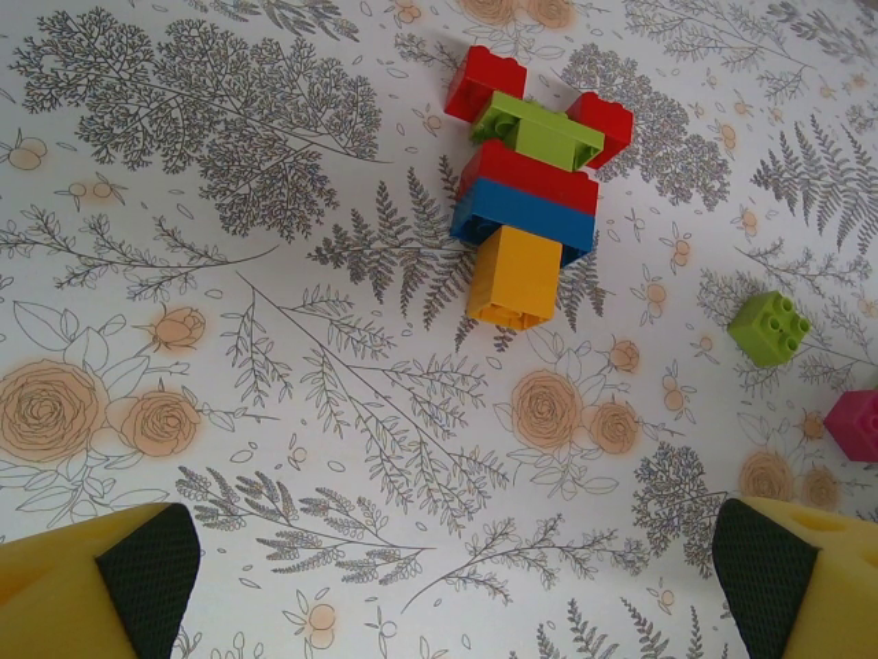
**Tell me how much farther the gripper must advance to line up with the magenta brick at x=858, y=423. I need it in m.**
Approximately 0.188 meters.

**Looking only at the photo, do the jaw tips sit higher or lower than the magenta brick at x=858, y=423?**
Lower.

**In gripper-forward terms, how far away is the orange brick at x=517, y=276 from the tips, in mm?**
Approximately 161 millimeters.

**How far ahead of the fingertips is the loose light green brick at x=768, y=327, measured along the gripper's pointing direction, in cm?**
Approximately 20.1 centimeters.

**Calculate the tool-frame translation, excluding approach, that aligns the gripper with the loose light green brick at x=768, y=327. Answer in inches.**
Right by 7.1 inches / down by 2.2 inches.

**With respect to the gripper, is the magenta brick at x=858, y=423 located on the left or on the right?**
Right.

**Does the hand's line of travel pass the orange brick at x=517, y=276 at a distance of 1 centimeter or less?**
No.

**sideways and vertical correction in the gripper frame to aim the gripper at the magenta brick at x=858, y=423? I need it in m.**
Right by 0.242 meters / down by 0.114 meters.

